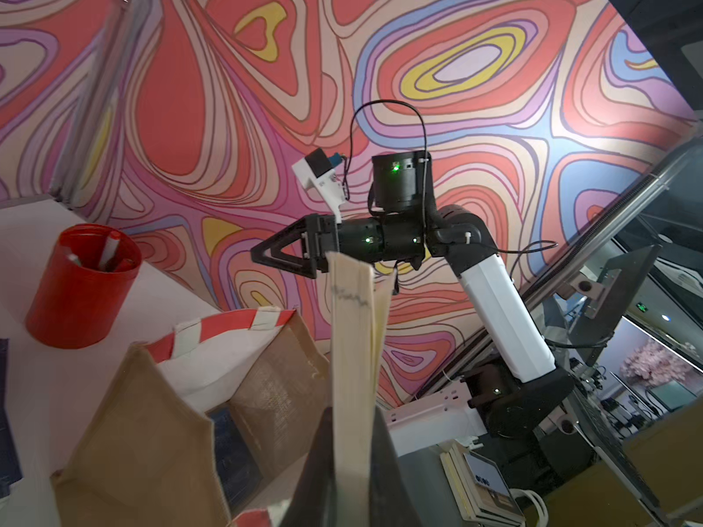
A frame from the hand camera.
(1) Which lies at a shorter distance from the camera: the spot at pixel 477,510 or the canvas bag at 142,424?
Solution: the canvas bag at 142,424
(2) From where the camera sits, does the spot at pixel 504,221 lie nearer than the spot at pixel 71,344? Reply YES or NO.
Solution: NO
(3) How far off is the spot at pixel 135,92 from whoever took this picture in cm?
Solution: 60.8cm
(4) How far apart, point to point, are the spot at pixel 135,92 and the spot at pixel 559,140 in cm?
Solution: 89.0cm
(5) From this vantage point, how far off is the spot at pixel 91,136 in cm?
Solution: 63.5cm
